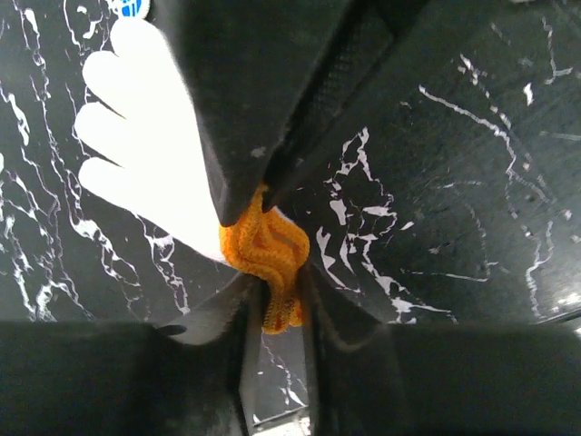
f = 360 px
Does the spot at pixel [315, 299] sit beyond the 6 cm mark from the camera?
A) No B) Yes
B) Yes
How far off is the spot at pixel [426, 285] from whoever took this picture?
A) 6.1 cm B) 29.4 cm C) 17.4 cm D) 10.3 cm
C) 17.4 cm
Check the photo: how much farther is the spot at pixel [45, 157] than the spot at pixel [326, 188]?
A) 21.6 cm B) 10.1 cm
B) 10.1 cm
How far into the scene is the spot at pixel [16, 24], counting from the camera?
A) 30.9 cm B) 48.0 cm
A) 30.9 cm
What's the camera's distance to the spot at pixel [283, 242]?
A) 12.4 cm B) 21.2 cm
A) 12.4 cm
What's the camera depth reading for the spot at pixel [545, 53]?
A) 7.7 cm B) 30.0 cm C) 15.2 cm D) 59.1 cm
C) 15.2 cm
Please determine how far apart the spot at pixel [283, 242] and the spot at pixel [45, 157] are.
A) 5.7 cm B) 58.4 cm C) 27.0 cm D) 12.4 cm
C) 27.0 cm
